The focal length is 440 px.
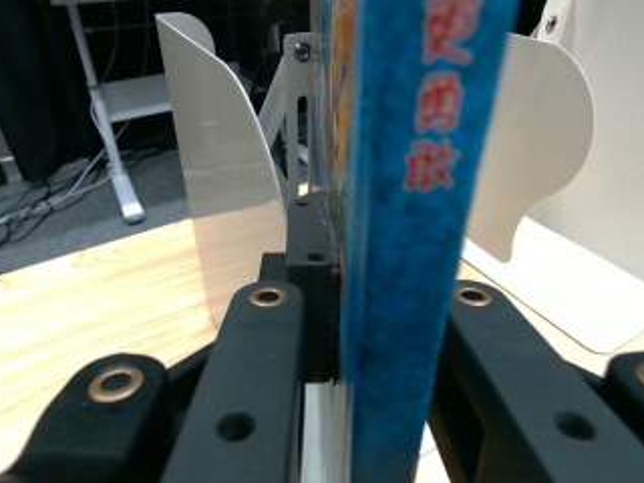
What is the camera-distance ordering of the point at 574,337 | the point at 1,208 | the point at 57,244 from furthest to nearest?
the point at 1,208
the point at 57,244
the point at 574,337

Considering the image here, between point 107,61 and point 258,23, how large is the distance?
0.609 metres

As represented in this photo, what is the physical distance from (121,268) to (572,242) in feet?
1.108

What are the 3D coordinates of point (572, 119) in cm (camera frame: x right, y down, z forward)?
(12.9, -6.3, 22.6)

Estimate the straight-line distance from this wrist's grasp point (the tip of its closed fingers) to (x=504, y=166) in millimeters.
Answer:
194

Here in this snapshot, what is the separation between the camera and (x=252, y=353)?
0.063 meters

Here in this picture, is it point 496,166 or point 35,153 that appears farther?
point 35,153

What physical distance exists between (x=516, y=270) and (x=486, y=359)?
0.269 meters

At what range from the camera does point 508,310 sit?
75 millimetres

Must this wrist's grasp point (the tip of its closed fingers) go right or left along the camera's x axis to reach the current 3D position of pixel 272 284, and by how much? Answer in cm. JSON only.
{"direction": "left", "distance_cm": 1.7}

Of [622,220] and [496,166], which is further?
[622,220]

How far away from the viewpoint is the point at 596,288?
292 millimetres

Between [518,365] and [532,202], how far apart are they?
8.80 inches

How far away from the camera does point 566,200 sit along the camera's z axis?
328 millimetres

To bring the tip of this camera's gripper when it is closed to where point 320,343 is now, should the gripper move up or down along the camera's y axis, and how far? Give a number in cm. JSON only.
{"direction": "down", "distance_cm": 1.7}

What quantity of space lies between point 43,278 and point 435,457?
282mm

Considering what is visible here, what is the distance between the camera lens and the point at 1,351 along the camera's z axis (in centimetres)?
25.4

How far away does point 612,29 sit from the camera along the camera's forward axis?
0.269 metres

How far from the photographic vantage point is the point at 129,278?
30.6cm

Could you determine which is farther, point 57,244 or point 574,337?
point 57,244

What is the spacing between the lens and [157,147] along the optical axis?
2.069 metres

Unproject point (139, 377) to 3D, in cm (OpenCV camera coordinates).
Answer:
(-2.5, 1.9, 6.0)

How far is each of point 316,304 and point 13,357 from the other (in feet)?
0.826

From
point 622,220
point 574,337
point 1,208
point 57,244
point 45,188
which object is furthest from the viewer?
point 45,188

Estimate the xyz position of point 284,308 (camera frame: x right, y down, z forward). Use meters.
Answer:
(-0.006, 0.011, 0.073)

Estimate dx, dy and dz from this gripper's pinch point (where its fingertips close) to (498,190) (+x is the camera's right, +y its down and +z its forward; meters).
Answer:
(0.103, -0.034, 0.165)

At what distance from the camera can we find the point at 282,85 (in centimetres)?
22.7
